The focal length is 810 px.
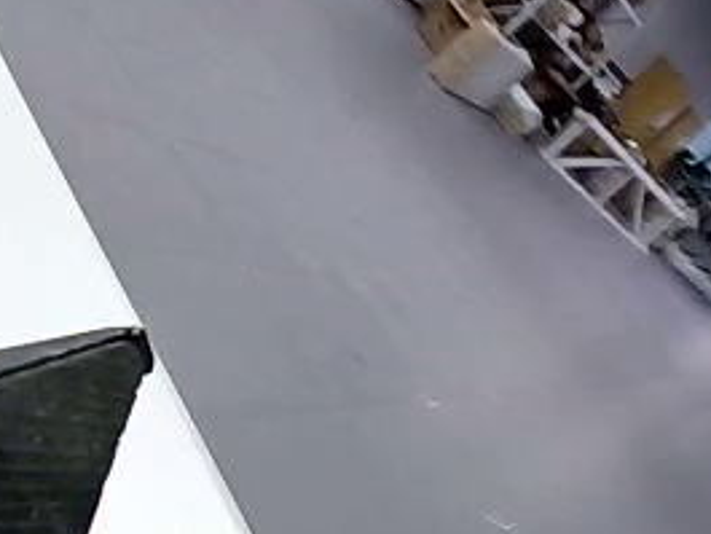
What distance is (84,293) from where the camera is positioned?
2.053 feet

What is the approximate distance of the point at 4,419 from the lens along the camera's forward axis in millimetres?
78

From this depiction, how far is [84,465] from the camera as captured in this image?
0.091 metres

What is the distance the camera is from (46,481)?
0.084 m

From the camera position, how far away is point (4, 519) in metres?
0.078

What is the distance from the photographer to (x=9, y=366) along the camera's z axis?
8.0 centimetres

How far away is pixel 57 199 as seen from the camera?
0.685 meters
